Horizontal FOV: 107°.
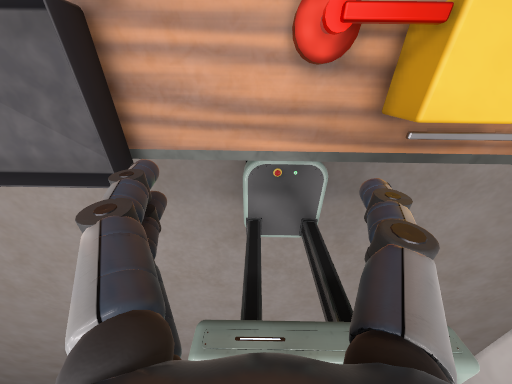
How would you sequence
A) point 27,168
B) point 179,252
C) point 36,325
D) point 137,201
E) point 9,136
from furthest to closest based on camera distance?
point 36,325, point 179,252, point 27,168, point 9,136, point 137,201

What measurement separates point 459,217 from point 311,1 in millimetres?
2039

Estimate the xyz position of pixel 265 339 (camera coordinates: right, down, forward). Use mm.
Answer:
(20, 317, 406)

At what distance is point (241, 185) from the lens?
137.0cm

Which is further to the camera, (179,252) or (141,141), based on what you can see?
(179,252)

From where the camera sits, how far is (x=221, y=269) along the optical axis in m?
1.839

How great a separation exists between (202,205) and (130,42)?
48.95 inches

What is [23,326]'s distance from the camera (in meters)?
2.441

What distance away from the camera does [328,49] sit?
262 mm

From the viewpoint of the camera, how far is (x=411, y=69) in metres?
0.263

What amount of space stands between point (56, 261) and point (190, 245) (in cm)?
134.3

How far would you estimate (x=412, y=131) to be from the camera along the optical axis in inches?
13.38

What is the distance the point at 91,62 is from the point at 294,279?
6.723 feet

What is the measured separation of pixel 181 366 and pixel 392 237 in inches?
3.07

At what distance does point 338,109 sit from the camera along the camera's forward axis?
32.8cm

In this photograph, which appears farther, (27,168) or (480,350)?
(480,350)

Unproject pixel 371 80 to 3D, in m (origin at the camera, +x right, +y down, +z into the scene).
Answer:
(0.187, -0.181, 0.306)

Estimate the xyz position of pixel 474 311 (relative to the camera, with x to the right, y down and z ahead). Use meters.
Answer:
(2.506, 1.371, 2.165)

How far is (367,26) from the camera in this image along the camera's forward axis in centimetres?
27.2

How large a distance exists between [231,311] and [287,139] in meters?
2.415

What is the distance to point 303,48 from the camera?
26.6 centimetres

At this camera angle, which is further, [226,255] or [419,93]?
[226,255]

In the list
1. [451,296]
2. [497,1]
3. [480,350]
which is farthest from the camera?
[480,350]
